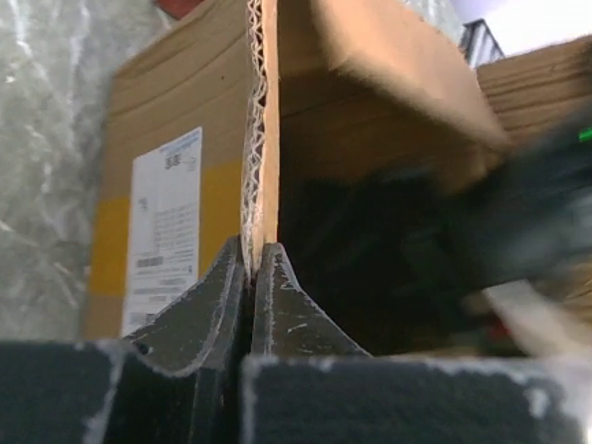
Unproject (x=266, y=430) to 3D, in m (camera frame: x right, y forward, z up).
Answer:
(-0.002, 0.032, -0.012)

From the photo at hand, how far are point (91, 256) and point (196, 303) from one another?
0.832ft

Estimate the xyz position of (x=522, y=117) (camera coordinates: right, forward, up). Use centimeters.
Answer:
(11.7, 27.6, 5.4)

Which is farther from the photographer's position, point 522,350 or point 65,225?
point 65,225

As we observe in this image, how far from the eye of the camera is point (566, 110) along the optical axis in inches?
10.25

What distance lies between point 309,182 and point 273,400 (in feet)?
1.104

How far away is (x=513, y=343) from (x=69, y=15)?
31.7 centimetres

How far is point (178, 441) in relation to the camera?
5.5 cm

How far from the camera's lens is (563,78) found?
0.263m

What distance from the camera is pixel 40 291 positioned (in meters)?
0.304

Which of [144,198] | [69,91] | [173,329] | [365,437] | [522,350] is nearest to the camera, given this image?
[365,437]

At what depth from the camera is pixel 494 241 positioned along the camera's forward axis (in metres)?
0.241

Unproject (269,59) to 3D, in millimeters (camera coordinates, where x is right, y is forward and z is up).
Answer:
(-7, 140, 43)

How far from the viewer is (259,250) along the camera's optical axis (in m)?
0.129

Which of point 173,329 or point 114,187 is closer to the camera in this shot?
point 173,329

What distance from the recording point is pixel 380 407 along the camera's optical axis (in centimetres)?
3.3

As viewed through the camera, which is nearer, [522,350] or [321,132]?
[522,350]

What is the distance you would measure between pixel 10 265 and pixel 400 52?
9.25 inches

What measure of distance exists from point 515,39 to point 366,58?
27.82 inches

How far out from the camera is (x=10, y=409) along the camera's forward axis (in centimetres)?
3.2

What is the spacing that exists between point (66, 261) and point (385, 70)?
0.217 m

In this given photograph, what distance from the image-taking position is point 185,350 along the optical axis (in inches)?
3.02

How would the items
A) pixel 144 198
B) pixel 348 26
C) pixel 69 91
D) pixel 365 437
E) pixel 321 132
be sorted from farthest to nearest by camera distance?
pixel 321 132 > pixel 69 91 > pixel 144 198 > pixel 348 26 > pixel 365 437
